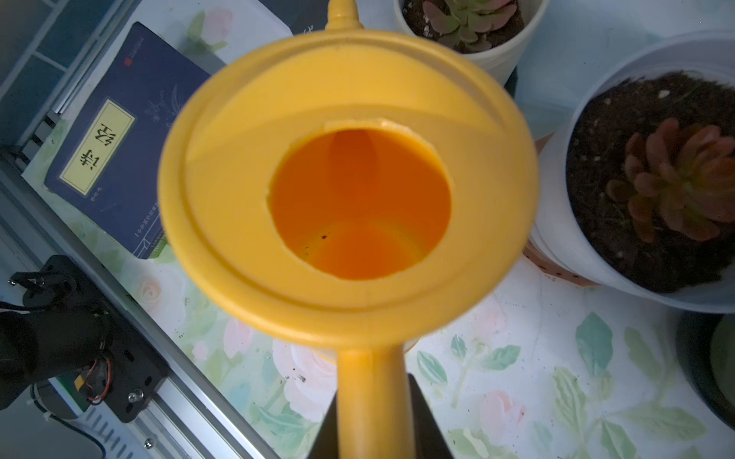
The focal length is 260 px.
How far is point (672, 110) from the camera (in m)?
0.15
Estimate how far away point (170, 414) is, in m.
0.28
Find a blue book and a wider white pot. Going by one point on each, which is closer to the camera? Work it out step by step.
Blue book: pixel (103, 171), depth ≈ 26.4 cm
Wider white pot: pixel (570, 247), depth ≈ 14.8 cm
Compare the depths: 14.8 < 26.4
Answer: wider white pot
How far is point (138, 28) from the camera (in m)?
0.26
